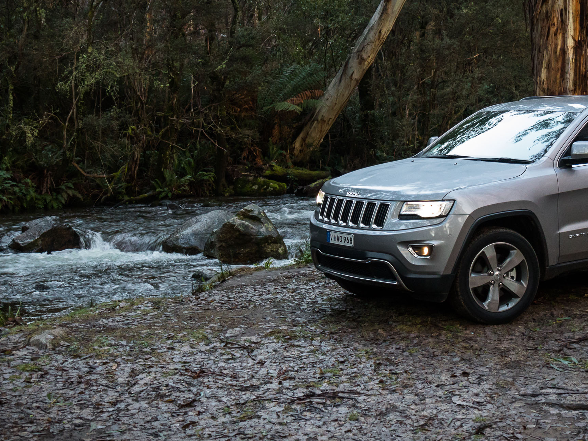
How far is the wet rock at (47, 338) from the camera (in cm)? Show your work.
Edges: (29, 338), (64, 336)
Real span ≈ 27.4 cm
Span in the image = √((64 − 29)² + (338 − 336)²) = 35 px
Focal length ≈ 730 px
Distance from the camera = focal length × real span ÷ span in the image = 730 × 27.4 ÷ 35 = 571.5 cm
